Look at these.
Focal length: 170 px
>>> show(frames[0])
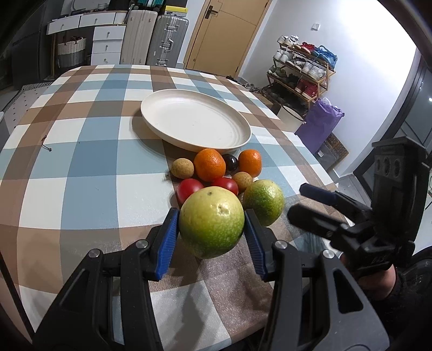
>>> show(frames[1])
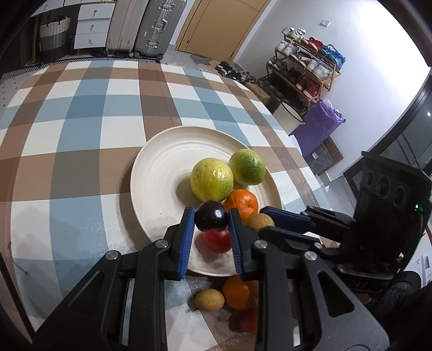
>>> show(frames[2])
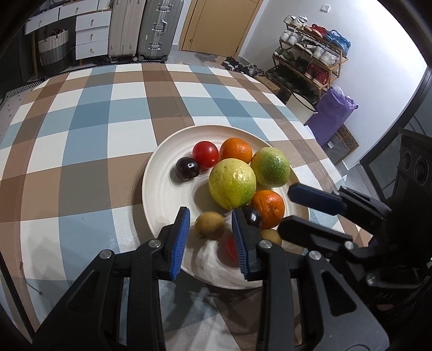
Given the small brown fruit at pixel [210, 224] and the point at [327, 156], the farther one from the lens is the point at [327, 156].
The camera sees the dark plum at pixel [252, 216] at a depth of 14.7 cm.
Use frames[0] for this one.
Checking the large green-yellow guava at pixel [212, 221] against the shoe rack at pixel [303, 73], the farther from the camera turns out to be the shoe rack.
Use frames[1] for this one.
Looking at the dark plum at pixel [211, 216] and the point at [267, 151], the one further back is the point at [267, 151].
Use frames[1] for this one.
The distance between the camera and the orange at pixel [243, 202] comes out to 18.9 cm.
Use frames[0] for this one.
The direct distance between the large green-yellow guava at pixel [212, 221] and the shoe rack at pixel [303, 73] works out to 185.6 cm.
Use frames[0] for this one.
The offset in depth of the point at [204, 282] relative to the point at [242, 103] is -33.9 cm.
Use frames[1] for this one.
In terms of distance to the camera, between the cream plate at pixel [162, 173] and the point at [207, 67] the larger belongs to the point at [207, 67].
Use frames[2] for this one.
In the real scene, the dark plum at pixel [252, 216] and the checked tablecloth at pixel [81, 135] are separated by 25.2 cm, point to point.
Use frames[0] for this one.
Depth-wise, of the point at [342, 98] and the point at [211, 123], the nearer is the point at [211, 123].
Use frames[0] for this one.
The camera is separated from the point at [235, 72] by 272.1 cm.
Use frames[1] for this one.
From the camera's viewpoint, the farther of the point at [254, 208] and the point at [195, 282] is the point at [254, 208].
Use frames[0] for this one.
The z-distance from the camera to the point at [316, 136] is 134.6 cm.
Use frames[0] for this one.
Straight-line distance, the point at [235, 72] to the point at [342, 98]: 206.6 cm.
